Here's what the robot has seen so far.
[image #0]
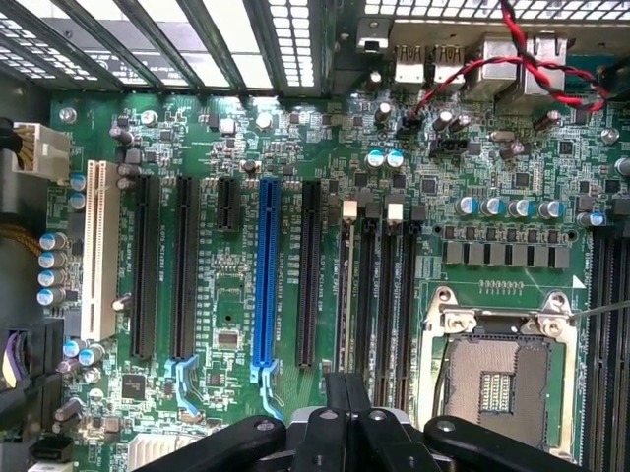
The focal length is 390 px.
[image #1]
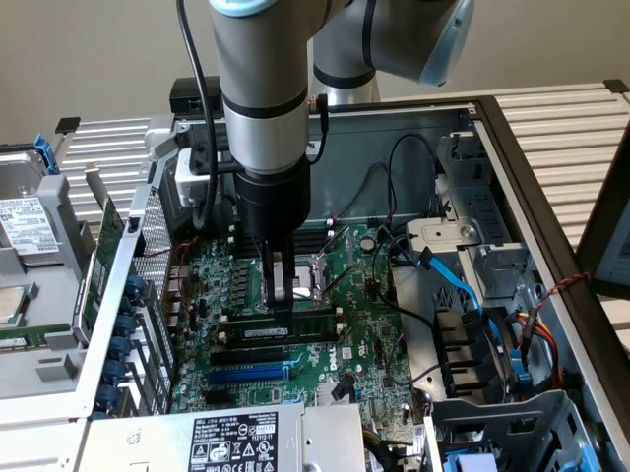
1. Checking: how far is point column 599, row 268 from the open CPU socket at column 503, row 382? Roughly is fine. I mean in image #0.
Somewhere around 7cm.
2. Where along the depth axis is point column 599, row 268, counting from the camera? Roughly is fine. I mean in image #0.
19cm from the camera.
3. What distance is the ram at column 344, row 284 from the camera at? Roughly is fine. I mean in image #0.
I'd say 19cm.
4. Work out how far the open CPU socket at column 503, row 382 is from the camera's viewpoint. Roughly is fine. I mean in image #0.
Estimated at 19cm.
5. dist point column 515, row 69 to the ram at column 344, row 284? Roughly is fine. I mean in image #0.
About 12cm apart.
